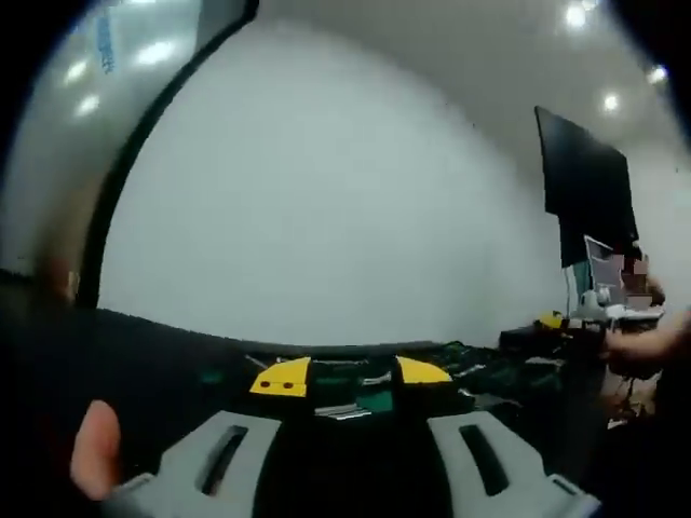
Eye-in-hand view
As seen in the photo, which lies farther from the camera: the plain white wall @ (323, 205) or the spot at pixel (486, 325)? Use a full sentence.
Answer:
Between the plain white wall @ (323, 205) and the spot at pixel (486, 325), the one lying at greater depth is the spot at pixel (486, 325).
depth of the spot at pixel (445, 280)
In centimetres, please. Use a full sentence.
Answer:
The estimated depth of the spot at pixel (445, 280) from the camera is 98.0 centimetres.
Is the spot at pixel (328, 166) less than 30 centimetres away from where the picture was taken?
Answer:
no
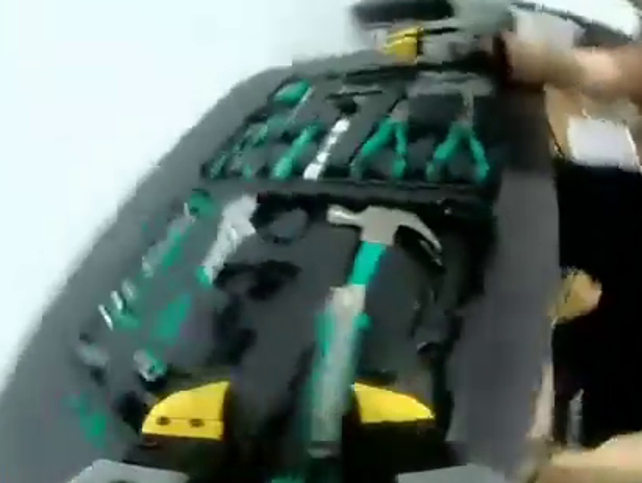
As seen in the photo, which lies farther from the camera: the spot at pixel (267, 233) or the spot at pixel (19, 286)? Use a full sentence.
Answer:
Between the spot at pixel (267, 233) and the spot at pixel (19, 286), the one lying at greater depth is the spot at pixel (19, 286).
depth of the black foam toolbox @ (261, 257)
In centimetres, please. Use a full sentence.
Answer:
The estimated depth of the black foam toolbox @ (261, 257) from the camera is 28.3 centimetres.
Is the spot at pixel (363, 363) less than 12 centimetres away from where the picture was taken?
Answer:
no
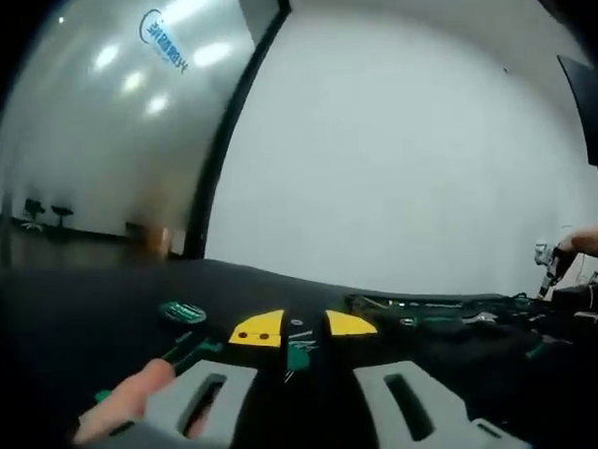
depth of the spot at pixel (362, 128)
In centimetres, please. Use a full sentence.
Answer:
The estimated depth of the spot at pixel (362, 128) from the camera is 69.4 centimetres.
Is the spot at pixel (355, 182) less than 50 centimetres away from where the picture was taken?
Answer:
no
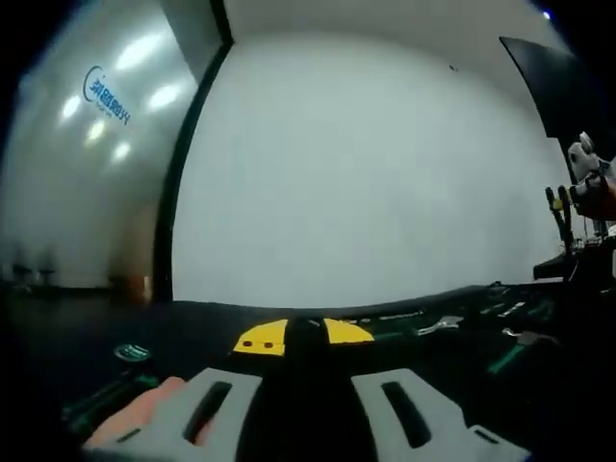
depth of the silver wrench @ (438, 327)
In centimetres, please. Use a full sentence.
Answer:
The estimated depth of the silver wrench @ (438, 327) from the camera is 22.8 centimetres.
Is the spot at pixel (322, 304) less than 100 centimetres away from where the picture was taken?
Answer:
yes
